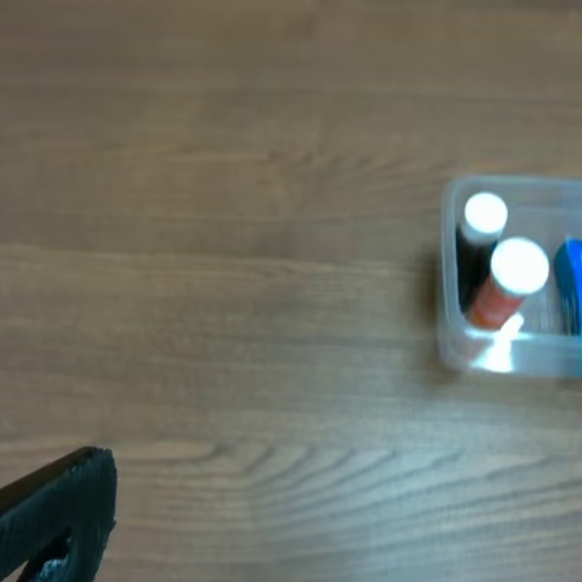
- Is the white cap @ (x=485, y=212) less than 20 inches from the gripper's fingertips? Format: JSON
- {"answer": true}
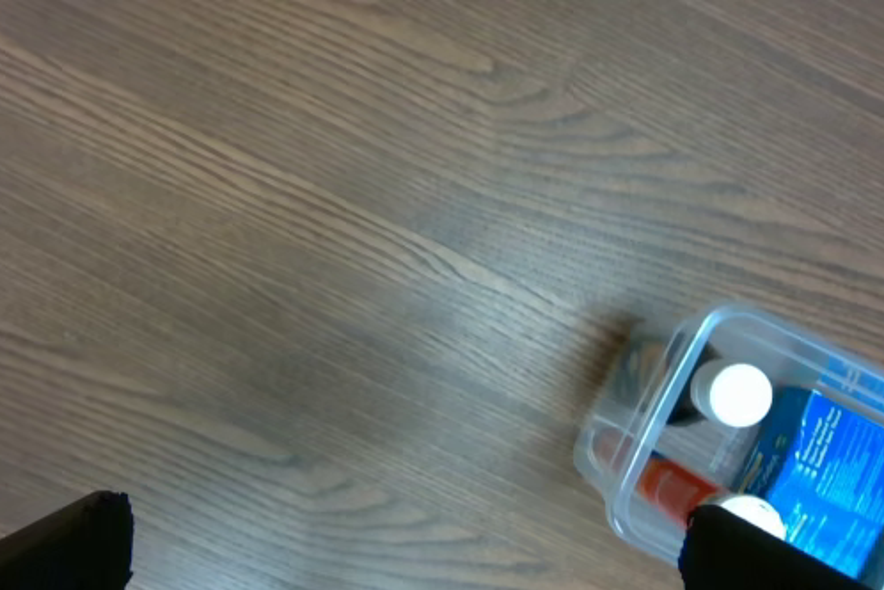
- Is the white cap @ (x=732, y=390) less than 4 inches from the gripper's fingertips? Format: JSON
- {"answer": false}
